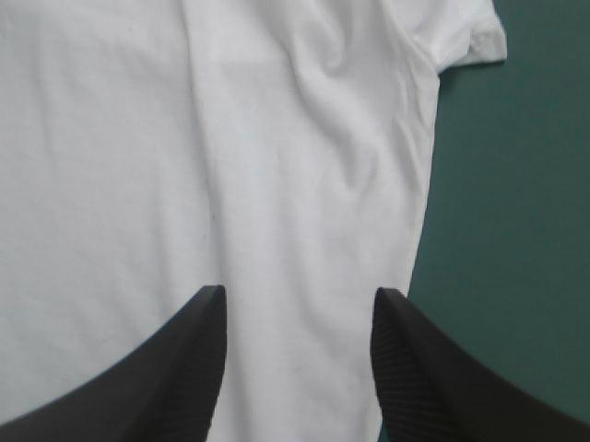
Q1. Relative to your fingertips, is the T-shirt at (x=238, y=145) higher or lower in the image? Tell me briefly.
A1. In the image, the T-shirt at (x=238, y=145) appears higher than the fingertips.

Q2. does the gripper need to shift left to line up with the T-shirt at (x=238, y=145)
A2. yes

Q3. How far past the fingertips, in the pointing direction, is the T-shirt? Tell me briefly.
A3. Close to 0.206 metres.

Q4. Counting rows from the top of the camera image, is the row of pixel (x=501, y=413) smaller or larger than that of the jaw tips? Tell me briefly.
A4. The row number is larger for pixel (x=501, y=413).

